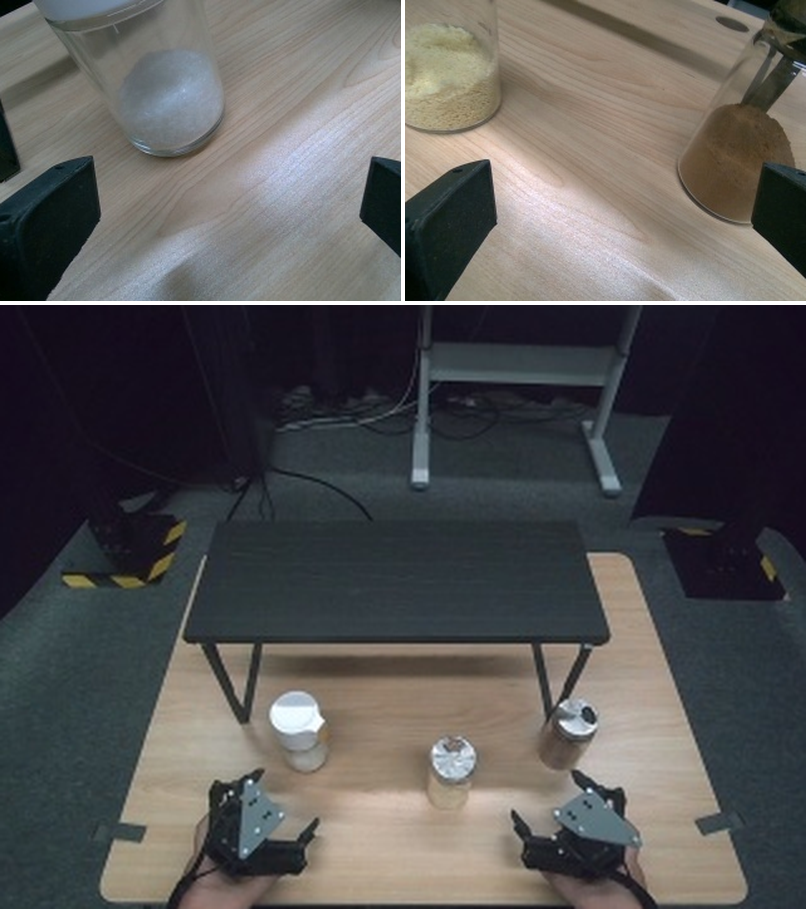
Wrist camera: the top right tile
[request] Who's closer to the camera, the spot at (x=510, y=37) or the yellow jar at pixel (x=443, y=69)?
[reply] From the camera's viewpoint, the closer of the spot at (x=510, y=37) and the yellow jar at pixel (x=443, y=69) is the yellow jar at pixel (x=443, y=69).
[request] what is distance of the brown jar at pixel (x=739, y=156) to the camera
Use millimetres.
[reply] The distance from the camera to the brown jar at pixel (x=739, y=156) is 122 millimetres.
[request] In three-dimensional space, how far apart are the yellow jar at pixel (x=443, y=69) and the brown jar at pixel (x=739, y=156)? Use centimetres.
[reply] Straight-line distance, the yellow jar at pixel (x=443, y=69) to the brown jar at pixel (x=739, y=156): 14 centimetres.
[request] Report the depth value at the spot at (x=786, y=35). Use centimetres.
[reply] Looking through the camera, the spot at (x=786, y=35) is about 10 centimetres away.
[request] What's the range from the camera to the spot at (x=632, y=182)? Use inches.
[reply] The depth of the spot at (x=632, y=182) is 6 inches.
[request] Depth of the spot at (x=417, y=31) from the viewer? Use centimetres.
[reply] The spot at (x=417, y=31) has a depth from the camera of 11 centimetres.
